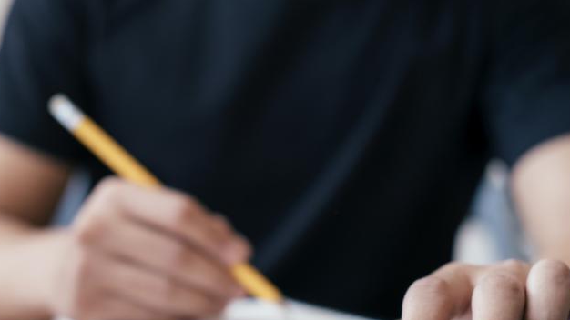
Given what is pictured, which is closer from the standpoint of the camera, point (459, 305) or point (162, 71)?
point (459, 305)

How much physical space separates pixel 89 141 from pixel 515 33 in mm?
481

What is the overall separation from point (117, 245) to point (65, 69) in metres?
0.37

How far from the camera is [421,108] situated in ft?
3.18

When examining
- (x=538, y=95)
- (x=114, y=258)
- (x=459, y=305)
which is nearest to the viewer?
(x=459, y=305)

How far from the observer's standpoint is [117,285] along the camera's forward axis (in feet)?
2.08

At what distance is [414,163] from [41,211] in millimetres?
429

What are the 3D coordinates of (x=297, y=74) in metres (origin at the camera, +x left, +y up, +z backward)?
(-0.01, 0.10, -0.96)

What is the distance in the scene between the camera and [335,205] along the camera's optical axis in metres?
0.96

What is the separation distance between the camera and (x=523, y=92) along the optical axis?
915 mm

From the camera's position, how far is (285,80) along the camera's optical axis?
96 centimetres

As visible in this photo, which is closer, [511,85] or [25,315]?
[25,315]

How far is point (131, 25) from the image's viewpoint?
3.18 feet

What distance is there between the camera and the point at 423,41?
970 mm

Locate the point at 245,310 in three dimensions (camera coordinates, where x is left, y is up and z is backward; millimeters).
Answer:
(35, -134, -746)

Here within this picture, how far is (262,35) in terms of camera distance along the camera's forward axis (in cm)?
96

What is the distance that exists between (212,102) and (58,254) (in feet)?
1.07

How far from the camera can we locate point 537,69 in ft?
3.01

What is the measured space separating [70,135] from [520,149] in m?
0.49

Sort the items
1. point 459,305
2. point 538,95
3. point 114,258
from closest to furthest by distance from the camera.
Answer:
point 459,305, point 114,258, point 538,95

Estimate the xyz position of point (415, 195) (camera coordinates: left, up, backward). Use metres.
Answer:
(-0.15, -0.04, -0.97)

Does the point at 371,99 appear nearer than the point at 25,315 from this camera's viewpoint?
No

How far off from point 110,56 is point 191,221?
383 millimetres
